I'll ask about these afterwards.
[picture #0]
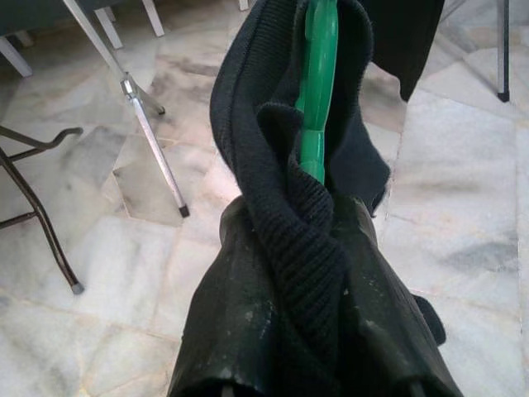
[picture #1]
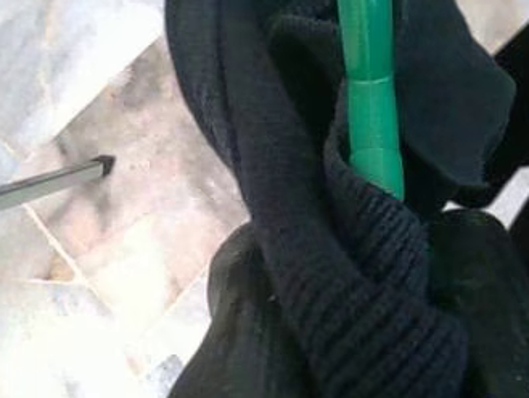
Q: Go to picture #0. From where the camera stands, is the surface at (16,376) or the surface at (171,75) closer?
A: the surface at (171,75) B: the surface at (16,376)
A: B
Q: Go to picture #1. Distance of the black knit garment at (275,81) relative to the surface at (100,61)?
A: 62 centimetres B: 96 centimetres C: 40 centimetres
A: B
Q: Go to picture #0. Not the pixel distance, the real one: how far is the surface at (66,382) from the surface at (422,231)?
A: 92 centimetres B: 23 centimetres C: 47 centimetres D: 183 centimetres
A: A
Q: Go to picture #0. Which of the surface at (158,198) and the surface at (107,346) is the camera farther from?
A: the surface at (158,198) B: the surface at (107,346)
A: A
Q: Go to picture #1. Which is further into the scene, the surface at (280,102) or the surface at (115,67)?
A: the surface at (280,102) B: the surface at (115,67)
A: B
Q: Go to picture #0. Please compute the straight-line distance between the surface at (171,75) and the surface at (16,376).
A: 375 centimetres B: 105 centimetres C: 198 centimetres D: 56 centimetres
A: B
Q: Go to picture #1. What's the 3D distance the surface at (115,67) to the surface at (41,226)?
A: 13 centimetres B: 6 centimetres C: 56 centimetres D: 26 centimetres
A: D
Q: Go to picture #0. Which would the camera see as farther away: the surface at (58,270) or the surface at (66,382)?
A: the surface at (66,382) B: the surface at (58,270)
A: B
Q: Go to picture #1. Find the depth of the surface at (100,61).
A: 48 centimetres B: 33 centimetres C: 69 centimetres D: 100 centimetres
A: D
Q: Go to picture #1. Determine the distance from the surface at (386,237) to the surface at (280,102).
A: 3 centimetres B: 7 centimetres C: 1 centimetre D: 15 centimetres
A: A
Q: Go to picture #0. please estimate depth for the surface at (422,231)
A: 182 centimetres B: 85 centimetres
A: B
